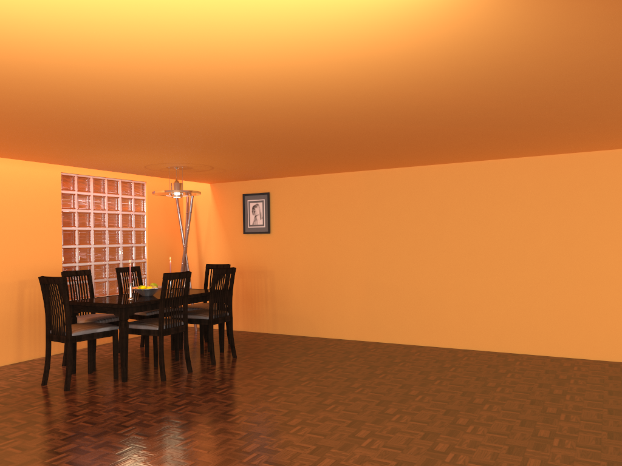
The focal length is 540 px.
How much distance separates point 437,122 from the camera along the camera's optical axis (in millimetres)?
3196

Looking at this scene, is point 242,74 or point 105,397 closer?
point 242,74

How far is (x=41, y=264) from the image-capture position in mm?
4933

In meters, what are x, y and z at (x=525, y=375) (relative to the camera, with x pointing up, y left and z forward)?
(-1.05, -1.58, 3.96)

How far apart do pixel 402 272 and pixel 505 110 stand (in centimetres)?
252

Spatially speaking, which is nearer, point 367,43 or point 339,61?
point 367,43

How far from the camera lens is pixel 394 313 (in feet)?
17.3

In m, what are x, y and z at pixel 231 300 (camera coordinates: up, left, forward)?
(-0.60, 0.70, 4.76)

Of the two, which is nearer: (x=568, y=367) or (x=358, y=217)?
(x=568, y=367)

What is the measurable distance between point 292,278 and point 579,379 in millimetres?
2959

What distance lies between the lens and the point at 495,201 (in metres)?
4.80

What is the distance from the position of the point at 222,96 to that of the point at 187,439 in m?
1.75

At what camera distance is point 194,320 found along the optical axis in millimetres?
4598

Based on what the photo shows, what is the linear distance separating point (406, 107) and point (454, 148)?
145 cm

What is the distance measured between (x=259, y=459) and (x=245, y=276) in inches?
144

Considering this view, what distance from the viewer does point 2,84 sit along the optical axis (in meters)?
2.29

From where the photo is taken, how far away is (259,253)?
19.8ft

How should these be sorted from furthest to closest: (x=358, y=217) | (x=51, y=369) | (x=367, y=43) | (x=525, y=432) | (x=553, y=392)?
(x=358, y=217) → (x=51, y=369) → (x=553, y=392) → (x=525, y=432) → (x=367, y=43)

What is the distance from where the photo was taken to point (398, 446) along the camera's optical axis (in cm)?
266

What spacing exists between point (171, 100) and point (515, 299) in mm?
3472

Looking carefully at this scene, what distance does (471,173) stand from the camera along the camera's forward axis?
4.90m

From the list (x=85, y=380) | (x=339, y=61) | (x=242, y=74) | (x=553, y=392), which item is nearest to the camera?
(x=339, y=61)

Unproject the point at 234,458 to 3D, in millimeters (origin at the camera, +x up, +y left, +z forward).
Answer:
(-1069, 361, 2551)
